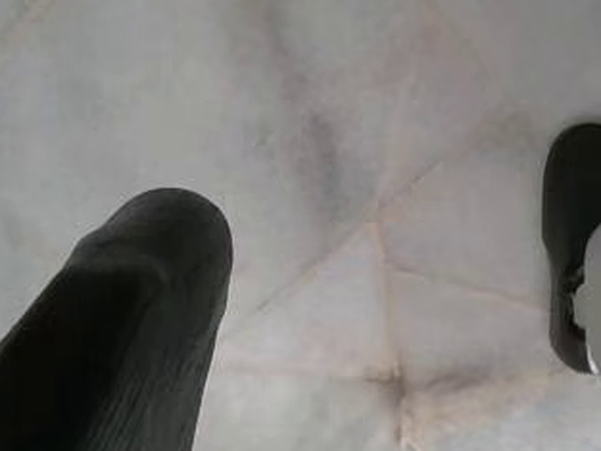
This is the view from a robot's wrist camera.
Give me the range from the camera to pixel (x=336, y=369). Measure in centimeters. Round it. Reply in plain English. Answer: The distance between the lens and pixel (x=336, y=369) is 63 cm.
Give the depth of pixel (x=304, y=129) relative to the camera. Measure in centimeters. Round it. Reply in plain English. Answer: Seen from the camera, pixel (x=304, y=129) lies at a depth of 61 cm.
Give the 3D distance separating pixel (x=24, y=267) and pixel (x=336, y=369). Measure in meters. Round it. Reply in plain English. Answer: Pixel (x=24, y=267) and pixel (x=336, y=369) are 0.27 m apart.
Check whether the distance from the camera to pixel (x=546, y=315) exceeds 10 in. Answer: yes
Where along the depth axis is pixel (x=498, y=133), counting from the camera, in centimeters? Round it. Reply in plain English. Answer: From where the picture was taken, pixel (x=498, y=133) is about 57 cm away.
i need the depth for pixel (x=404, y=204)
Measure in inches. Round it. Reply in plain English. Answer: The estimated depth of pixel (x=404, y=204) from the camera is 24 in.
